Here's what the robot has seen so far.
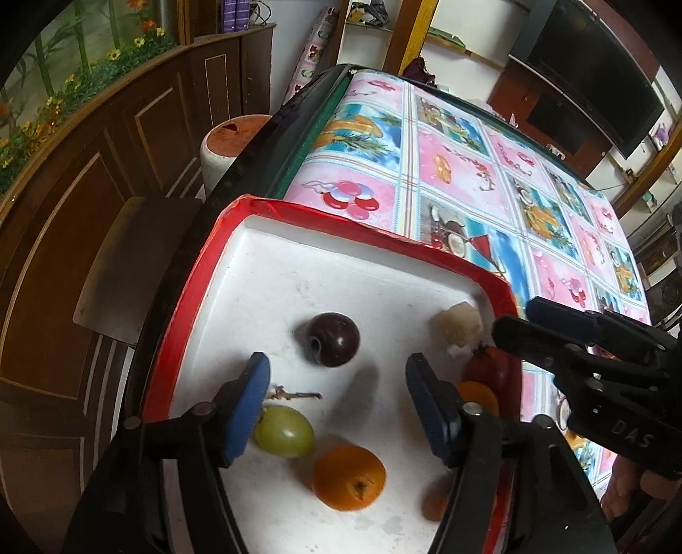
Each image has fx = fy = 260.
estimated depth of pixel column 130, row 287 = 40.5 cm
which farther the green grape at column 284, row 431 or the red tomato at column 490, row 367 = the red tomato
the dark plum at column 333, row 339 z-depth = 12.2 cm
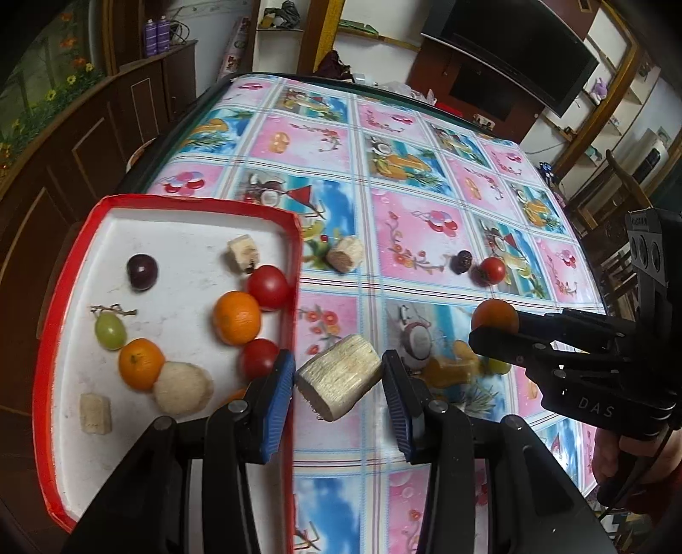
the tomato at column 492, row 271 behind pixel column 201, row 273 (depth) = 5.3 cm
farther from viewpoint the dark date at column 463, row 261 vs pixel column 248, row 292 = the dark date at column 463, row 261
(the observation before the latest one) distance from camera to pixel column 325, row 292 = 15.7 cm
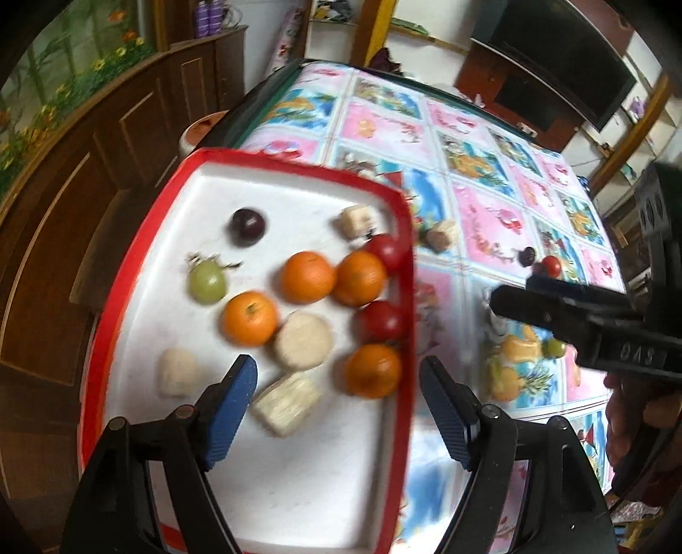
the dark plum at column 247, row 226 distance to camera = 17.3 cm
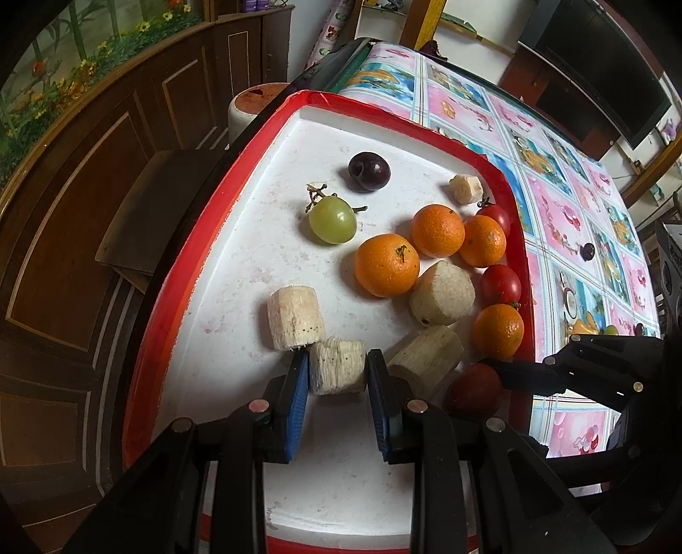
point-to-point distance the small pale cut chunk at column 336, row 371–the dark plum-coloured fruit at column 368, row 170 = 12.3 cm
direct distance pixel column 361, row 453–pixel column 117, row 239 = 61.9 cm
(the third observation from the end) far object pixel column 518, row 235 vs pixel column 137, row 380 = pixel column 518, row 235
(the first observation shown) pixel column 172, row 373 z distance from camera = 10.4 cm
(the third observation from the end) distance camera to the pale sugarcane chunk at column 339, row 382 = 10.4 cm
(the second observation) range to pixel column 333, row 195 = 26.7 cm
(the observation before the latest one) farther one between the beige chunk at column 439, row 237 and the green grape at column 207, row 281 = the beige chunk
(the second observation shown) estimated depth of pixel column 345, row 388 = 10.4 cm
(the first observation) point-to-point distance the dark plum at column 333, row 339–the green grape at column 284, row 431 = 4.8 cm
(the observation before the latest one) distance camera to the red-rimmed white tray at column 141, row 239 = 14.6 cm
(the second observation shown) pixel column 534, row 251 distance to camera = 32.0 cm
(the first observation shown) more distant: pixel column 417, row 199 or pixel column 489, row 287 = pixel column 417, row 199
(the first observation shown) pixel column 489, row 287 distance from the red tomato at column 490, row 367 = 6.5 cm
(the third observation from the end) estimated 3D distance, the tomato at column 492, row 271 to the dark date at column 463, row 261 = 3.6 cm
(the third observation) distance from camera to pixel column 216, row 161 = 19.8 cm
